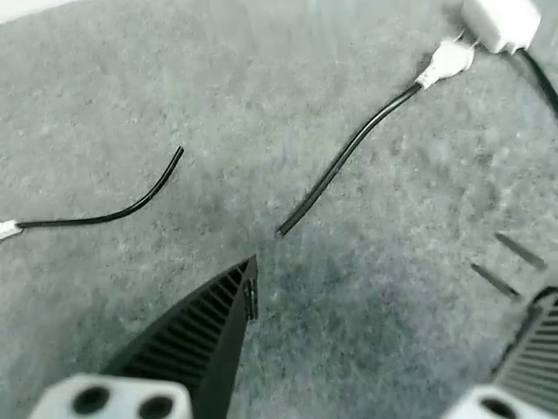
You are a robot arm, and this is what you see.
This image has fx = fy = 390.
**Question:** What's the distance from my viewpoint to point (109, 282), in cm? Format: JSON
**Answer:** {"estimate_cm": 23.3}

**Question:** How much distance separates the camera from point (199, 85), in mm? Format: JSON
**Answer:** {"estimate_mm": 300}

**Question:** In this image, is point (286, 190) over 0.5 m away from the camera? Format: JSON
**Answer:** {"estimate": false}

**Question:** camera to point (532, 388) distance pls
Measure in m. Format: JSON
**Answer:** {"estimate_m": 0.076}

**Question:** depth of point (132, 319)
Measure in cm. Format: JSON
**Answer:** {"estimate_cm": 21.8}

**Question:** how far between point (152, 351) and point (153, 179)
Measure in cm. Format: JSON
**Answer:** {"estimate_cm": 19.3}

